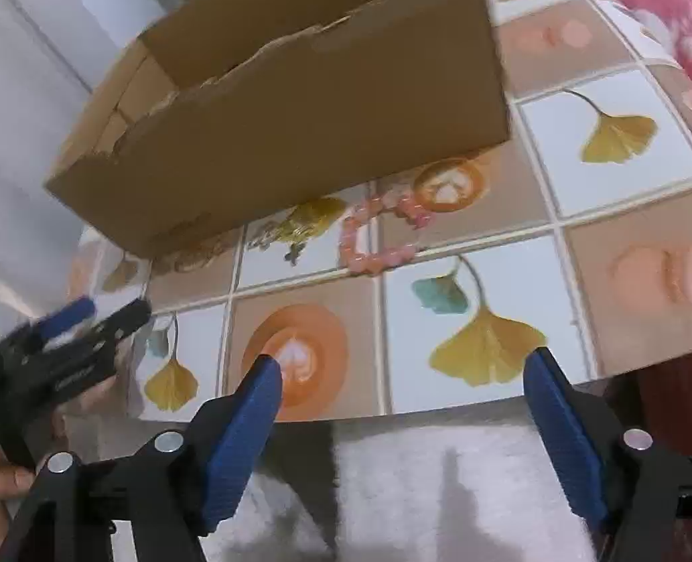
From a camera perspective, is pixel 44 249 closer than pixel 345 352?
No

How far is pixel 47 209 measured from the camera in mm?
1164

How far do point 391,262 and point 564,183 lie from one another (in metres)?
0.100

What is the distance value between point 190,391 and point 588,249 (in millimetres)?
230

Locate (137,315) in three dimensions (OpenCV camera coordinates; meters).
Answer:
(-0.142, 0.025, 0.256)

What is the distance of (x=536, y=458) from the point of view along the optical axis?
0.142 m

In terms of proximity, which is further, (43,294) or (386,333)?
(43,294)

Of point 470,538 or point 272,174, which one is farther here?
point 272,174

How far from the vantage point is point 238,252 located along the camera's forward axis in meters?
0.267

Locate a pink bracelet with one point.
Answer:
[379, 238]

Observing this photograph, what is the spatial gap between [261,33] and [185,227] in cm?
22.1

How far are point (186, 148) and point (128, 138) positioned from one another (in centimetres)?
3.6

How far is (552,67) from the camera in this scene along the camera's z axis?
0.220 meters

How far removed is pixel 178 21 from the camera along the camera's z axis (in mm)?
331

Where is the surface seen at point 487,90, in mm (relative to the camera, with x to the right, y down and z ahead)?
(71, -98, 188)

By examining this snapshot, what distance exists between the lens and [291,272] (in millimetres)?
240

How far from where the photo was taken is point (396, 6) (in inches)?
5.79

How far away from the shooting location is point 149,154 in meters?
0.216
